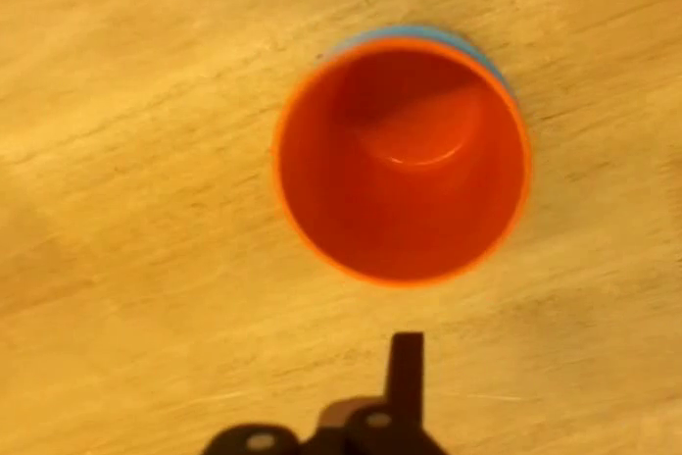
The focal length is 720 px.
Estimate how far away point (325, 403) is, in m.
0.388
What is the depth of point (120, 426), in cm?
40.4
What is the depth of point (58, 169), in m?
0.332
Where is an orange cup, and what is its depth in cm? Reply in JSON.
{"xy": [402, 145], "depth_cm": 30.5}
